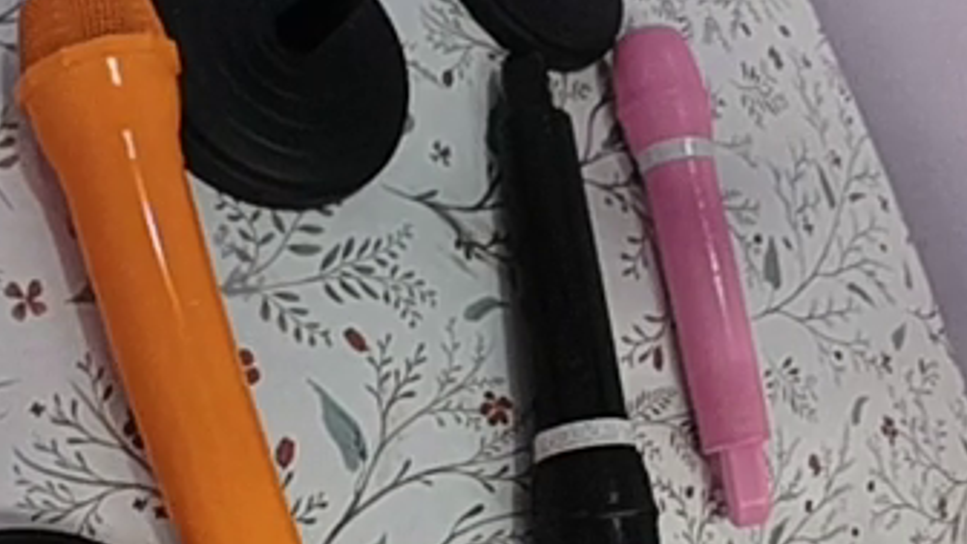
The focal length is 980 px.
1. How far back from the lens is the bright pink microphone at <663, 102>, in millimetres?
442 millimetres, roughly.
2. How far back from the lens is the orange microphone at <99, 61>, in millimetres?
250 millimetres, roughly.
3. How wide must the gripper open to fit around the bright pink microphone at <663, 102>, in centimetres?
The bright pink microphone at <663, 102>: about 3.4 centimetres.
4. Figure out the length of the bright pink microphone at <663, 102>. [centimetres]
Roughly 22.8 centimetres at its longest.
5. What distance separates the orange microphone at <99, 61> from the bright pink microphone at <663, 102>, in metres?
About 0.269 metres apart.
